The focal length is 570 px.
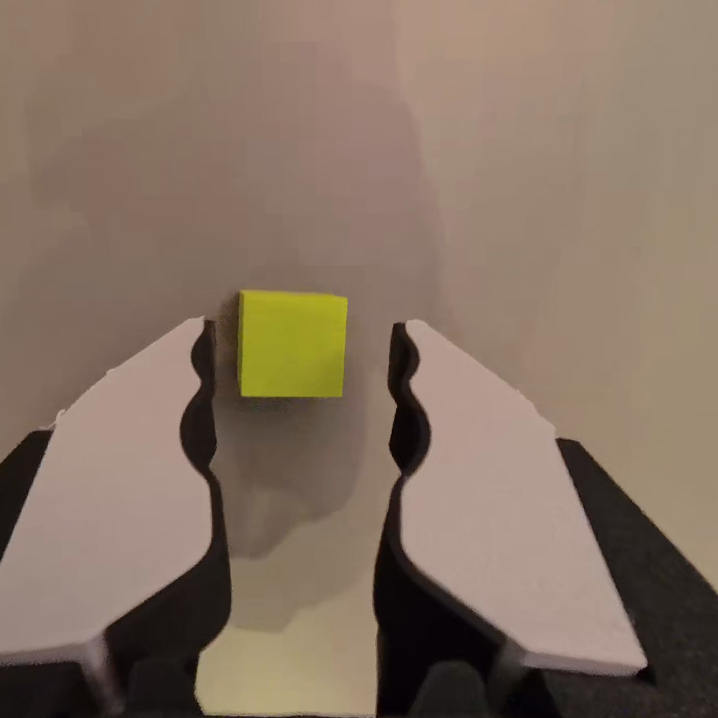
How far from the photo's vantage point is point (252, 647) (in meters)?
0.174

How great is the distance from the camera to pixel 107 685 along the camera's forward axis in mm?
60

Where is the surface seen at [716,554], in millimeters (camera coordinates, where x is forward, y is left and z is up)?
(212, -123, -69)

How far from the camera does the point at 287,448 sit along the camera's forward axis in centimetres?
16.8

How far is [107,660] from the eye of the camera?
2.31 inches

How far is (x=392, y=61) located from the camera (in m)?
0.160

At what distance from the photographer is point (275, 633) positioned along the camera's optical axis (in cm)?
17.5

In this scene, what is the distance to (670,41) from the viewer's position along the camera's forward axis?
0.180 m

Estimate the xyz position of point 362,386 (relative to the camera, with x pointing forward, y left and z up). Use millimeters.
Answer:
(171, 1, -9)

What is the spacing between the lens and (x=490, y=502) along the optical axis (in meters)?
0.082

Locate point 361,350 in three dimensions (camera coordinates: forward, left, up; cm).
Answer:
(17.0, 0.1, 0.2)

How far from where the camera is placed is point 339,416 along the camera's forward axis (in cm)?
17.1
